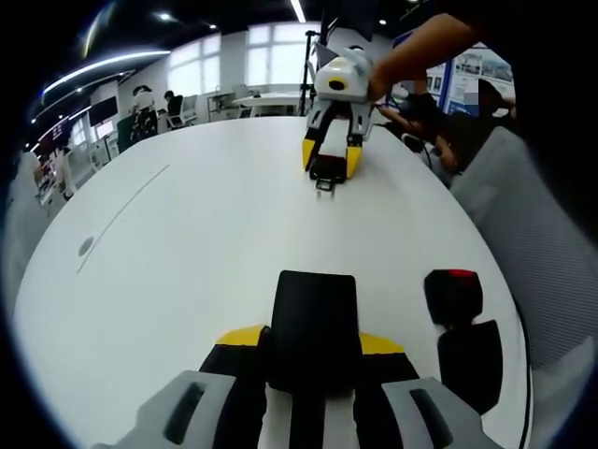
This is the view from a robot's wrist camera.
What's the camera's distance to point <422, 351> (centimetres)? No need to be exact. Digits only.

12

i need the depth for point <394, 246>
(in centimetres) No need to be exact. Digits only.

19

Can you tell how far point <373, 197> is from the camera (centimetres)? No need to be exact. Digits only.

26

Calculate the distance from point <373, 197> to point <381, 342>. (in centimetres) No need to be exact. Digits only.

21

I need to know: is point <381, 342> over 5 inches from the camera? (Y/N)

N.

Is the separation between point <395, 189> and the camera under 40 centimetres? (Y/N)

Y.

